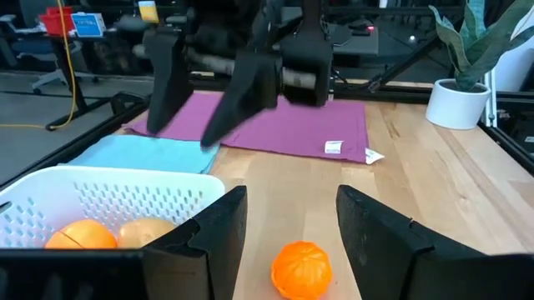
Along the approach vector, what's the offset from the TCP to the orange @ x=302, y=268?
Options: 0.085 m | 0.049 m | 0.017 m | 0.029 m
0.085 m
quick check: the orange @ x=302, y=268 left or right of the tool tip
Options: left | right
right
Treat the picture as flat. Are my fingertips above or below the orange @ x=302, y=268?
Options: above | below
above
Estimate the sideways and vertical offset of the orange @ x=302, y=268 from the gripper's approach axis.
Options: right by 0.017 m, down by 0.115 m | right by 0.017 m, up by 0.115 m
right by 0.017 m, down by 0.115 m
